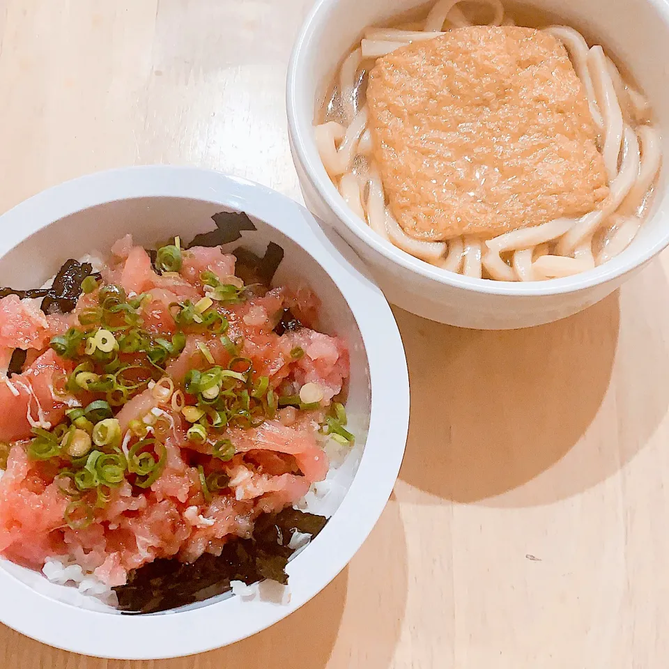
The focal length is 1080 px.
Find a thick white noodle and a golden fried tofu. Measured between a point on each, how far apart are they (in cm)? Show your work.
Thick white noodle: at (607, 109), depth ≈ 40.3 cm
Golden fried tofu: at (484, 133), depth ≈ 39.0 cm
Gap in the image plane ≈ 4.9 cm
Depth gap = 40.3 − 39.0 = 1.3 cm
Distance = √(gap in the image plane² + depth gap²) = √(4.9² + 1.3²) = 5.1 cm
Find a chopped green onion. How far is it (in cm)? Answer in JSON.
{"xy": [155, 469], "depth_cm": 34.0}
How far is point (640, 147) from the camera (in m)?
0.406
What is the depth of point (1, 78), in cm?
45.2
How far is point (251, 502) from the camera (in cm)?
35.7
